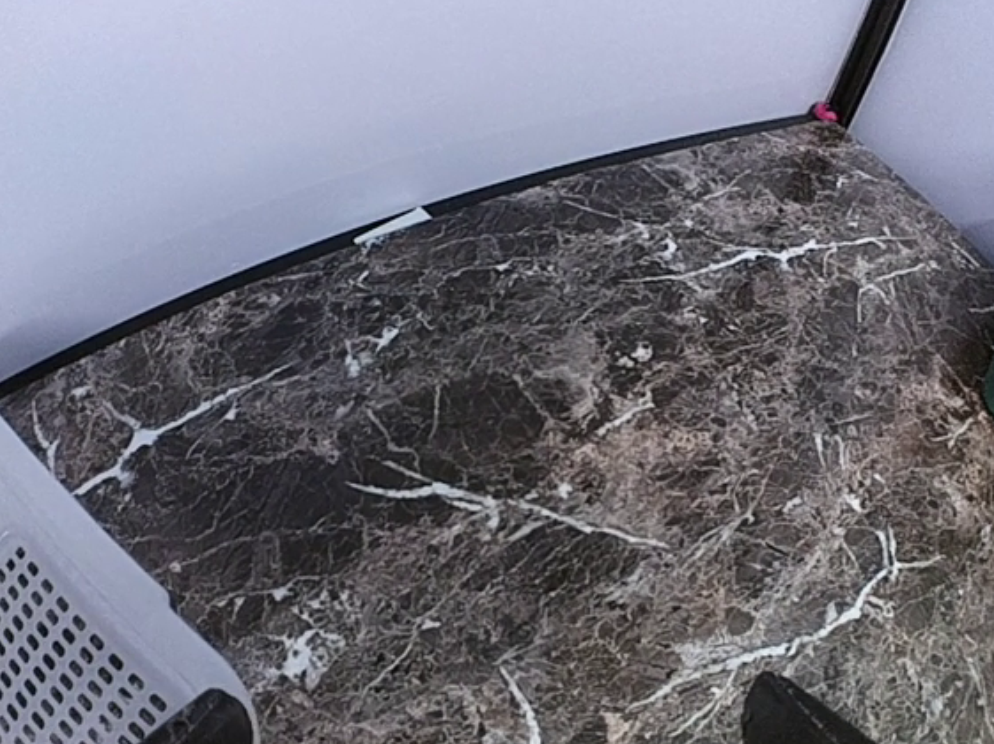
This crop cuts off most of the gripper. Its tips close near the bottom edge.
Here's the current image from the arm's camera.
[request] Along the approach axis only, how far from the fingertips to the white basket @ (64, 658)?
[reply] 10.5 cm.
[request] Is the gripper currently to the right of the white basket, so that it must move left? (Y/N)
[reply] Y.
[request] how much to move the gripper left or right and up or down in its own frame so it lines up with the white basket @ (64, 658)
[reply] 21.9 cm to the left / 13.1 cm down.
